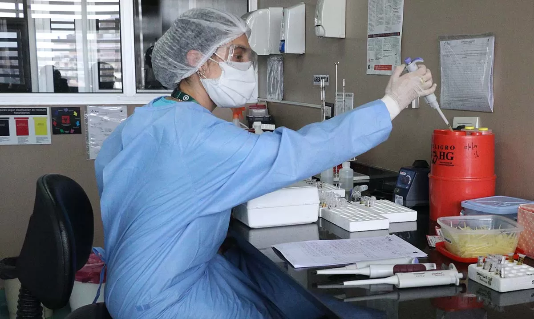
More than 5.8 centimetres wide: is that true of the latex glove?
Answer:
yes
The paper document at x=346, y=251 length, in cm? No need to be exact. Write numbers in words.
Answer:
thirty-three centimetres
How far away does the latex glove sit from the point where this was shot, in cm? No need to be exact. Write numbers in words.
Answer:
one hundred seventy-six centimetres
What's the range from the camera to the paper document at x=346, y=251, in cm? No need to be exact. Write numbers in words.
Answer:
one hundred sixty-eight centimetres
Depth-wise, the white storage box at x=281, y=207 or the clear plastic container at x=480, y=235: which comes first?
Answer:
the clear plastic container
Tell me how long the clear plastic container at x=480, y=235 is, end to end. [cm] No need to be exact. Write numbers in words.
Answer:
sixteen centimetres
